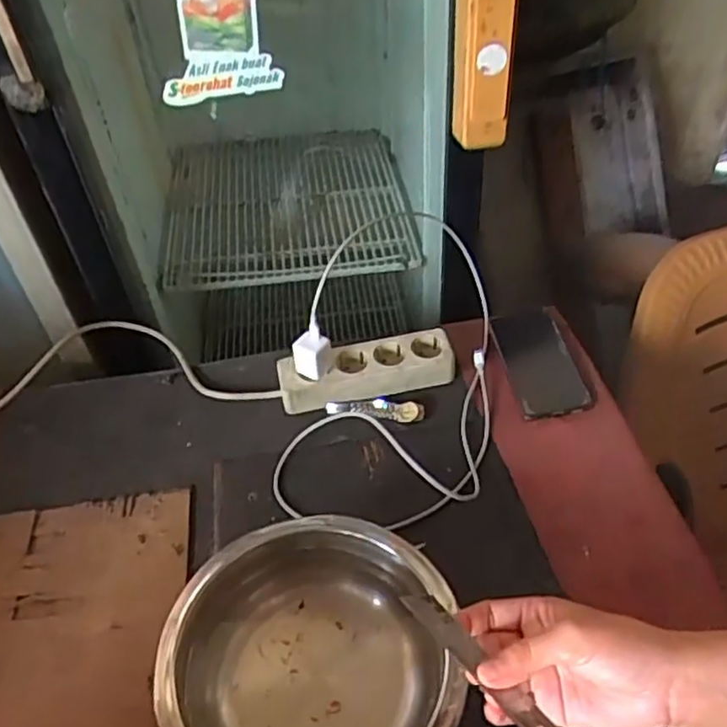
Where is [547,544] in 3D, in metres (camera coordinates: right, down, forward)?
(0.174, 0.171, 0.634)

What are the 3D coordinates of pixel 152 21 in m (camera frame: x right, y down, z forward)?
(-0.315, -0.511, 1.013)

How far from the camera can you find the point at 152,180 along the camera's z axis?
111.6 cm

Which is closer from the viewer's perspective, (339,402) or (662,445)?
(339,402)

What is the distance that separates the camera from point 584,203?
4.739 ft

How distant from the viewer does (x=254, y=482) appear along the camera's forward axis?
701 millimetres

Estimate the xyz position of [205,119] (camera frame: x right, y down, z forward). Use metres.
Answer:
(-0.279, -0.432, 1.199)

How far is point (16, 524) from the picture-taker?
0.668m

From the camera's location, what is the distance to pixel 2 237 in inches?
30.42

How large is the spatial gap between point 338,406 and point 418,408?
9.1 centimetres

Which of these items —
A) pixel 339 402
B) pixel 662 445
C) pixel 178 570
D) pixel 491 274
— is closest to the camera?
pixel 178 570

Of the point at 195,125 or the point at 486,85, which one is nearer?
the point at 486,85

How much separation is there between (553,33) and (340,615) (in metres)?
1.007

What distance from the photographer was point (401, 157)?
1312 millimetres

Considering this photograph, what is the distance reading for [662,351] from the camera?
985 mm

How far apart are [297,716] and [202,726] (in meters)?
0.072

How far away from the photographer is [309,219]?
1023 mm

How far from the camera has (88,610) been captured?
0.609 metres

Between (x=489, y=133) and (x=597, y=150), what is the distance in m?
0.865

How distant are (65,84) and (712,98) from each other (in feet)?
5.113

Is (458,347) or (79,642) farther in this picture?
(458,347)

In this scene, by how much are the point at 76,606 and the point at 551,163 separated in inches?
46.65

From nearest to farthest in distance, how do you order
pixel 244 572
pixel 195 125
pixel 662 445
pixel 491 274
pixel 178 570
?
pixel 244 572 → pixel 178 570 → pixel 662 445 → pixel 195 125 → pixel 491 274
